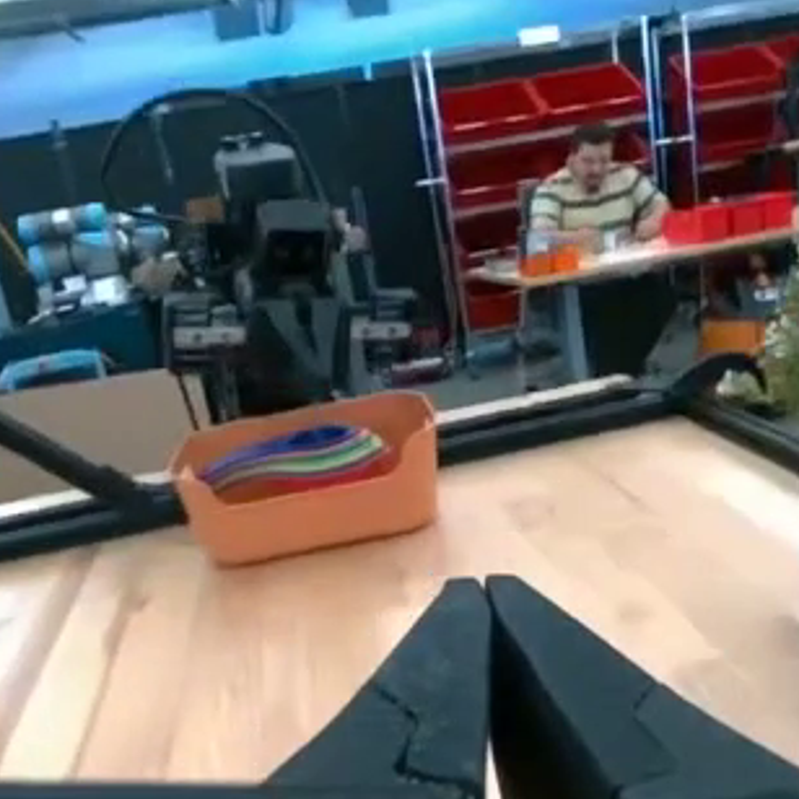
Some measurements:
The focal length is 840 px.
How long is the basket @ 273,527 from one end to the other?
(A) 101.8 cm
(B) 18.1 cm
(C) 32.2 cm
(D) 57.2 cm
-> (B)
